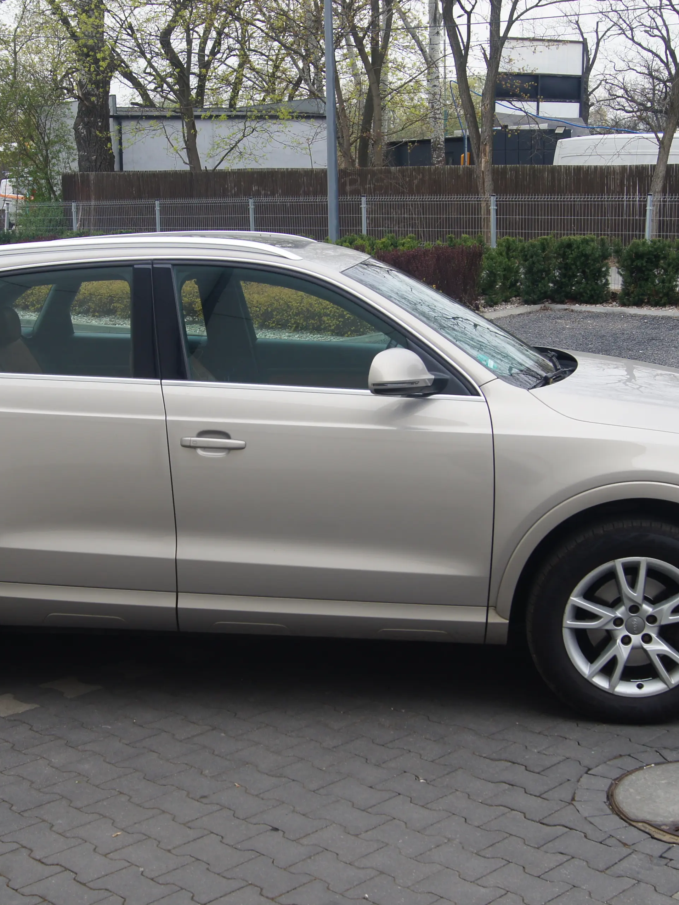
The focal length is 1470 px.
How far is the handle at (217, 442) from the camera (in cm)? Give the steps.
Endpoints: (180, 442), (245, 444)
Actual size ≈ 21.5 cm
Apparent size = √((245 − 180)² + (444 − 442)²) = 65 px
Distance = focal length × actual size / apparent size = 1470 × 21.5 / 65 = 486.2 cm
